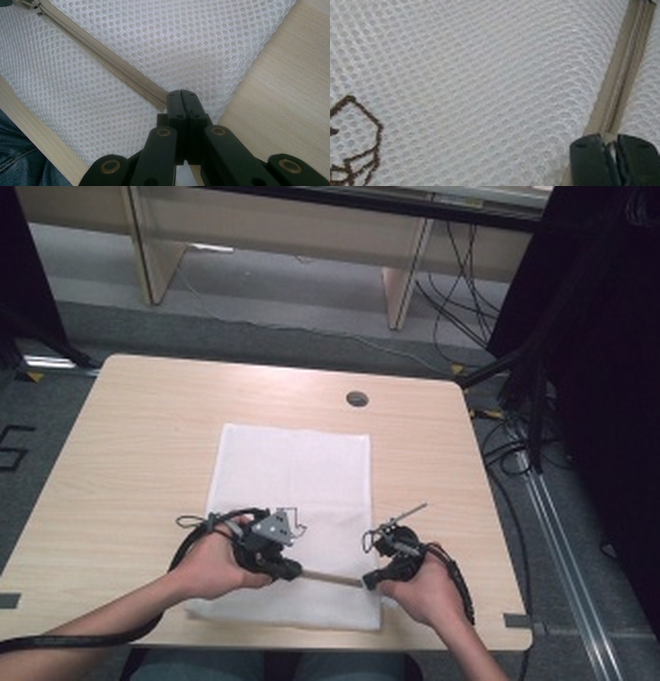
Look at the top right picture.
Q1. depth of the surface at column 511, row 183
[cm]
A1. about 14.7 cm

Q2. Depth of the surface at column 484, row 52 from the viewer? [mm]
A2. about 176 mm

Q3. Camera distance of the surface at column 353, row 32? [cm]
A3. about 18.4 cm

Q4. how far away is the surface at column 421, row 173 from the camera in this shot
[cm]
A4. about 15.0 cm

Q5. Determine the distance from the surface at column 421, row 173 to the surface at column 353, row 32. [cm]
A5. about 7.0 cm

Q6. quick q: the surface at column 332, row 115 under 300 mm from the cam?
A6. yes

